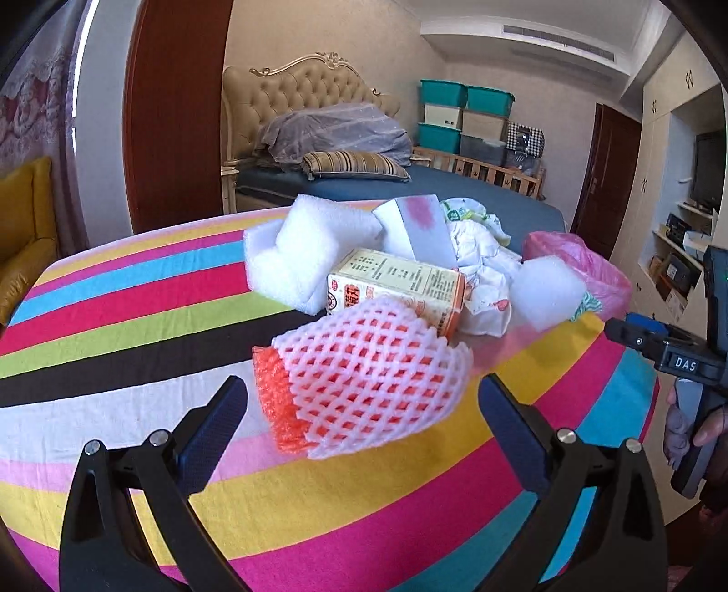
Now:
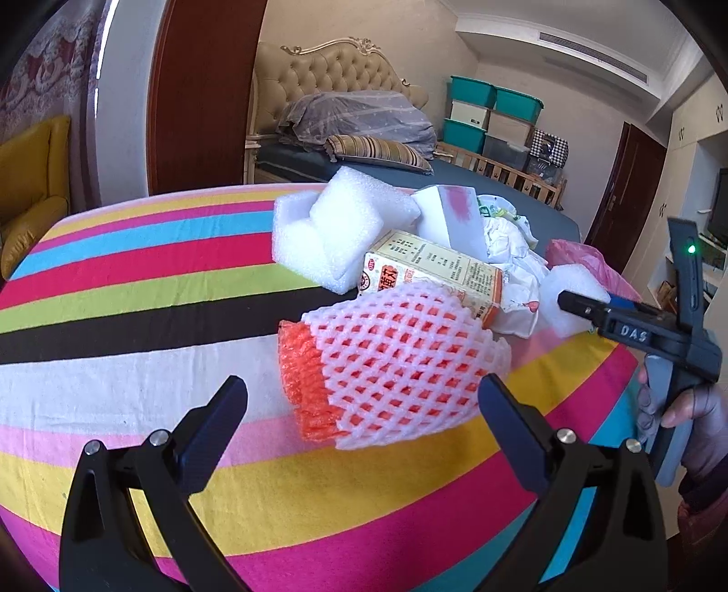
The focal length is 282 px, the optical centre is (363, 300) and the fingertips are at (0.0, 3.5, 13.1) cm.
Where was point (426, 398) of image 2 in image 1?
[386, 407]
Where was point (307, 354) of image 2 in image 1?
[278, 375]
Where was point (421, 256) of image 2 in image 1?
[381, 271]
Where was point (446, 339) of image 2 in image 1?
[400, 350]
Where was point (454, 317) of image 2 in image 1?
[406, 329]
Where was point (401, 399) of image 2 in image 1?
[363, 410]
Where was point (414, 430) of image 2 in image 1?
[378, 437]
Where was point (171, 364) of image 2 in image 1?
[163, 395]
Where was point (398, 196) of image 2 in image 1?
[357, 216]
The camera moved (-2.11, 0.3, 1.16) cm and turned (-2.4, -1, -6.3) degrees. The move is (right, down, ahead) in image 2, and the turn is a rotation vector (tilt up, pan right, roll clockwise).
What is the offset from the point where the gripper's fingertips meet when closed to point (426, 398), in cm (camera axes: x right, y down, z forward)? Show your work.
Match in image 1: (386, 407)
Lens distortion: small
Without the rotation = (386, 407) rotated by (2.4, 1, 6.3) degrees = (379, 396)
Disparity in x = 379 - 426 = -47 px
Pixels from centre = 379 - 363 = 16 px
Depth = (focal length * move right - pixels from centre * move ahead) / disparity = (282 * (-2.11) - 16 * 1.16) / (-47) = (-595.02 - 18.56) / (-47) = -613.58 / (-47) = 13.1 cm
Right of the camera ≈ 3.2 cm
Down from the camera ≈ 4.9 cm
From the fingertips = (right, down, depth) - fingertips = (3.2, 4.9, 13.1) - (0.0, 3.5, 13.1) = (3.2, 1.4, 0.0) cm
Between the fingers? maybe
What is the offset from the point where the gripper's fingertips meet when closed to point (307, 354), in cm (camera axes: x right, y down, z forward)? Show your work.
Match in image 1: (278, 375)
Lens distortion: too large to triangulate
Estimated depth ≈ 14.2 cm
Right of the camera = (x - centre x) * depth / focal length = (307 - 363) * 14.2 / 282 = -2.8 cm
Down from the camera = (y - centre y) * depth / focal length = (354 - 300) * 14.2 / 282 = 2.7 cm
From the fingertips = (right, down, depth) - fingertips = (-2.8, 2.7, 14.2) - (0.0, 3.5, 13.1) = (-2.8, -0.8, 1.1) cm
Between the fingers? maybe
